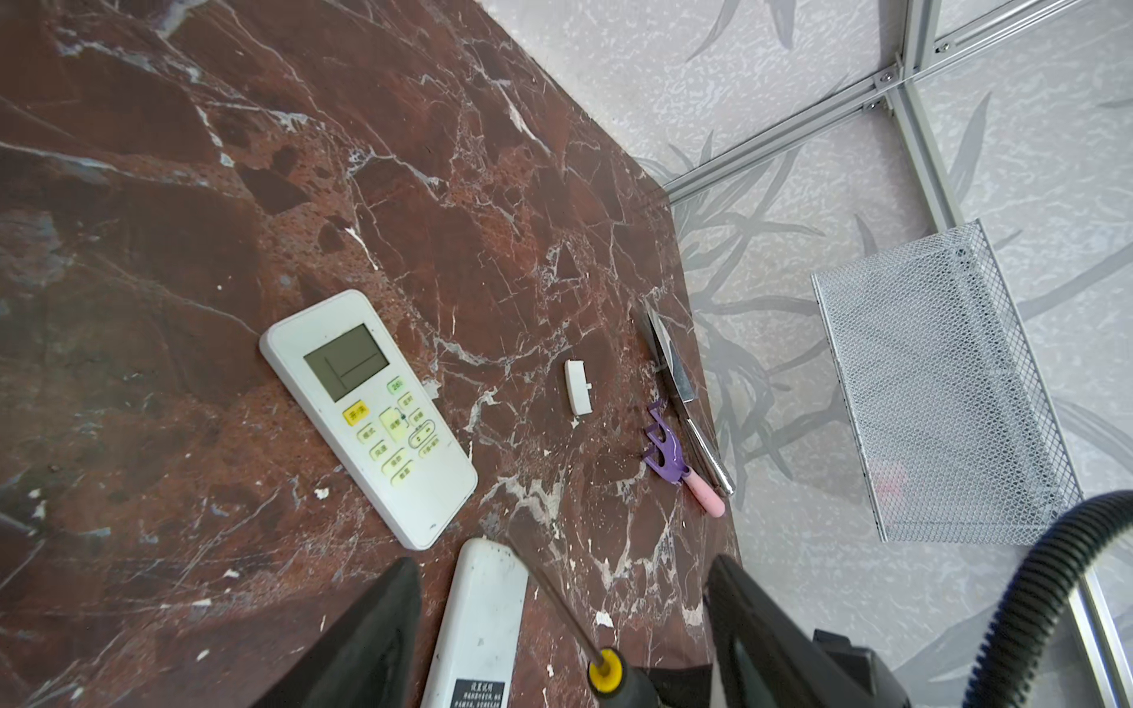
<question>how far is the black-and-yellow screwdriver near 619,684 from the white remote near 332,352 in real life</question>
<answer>7.5 inches</answer>
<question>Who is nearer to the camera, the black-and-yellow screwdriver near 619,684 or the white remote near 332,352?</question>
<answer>the black-and-yellow screwdriver</answer>
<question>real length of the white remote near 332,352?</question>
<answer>5.1 inches</answer>
